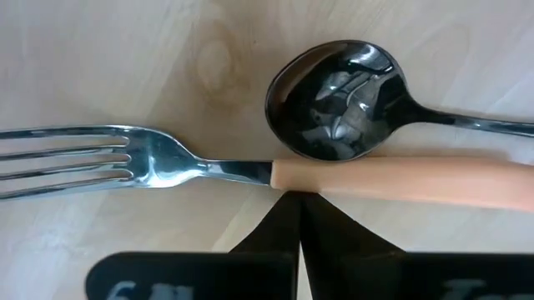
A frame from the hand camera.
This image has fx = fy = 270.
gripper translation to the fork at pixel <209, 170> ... left: 0.03 m / up: 0.02 m / back: 0.01 m
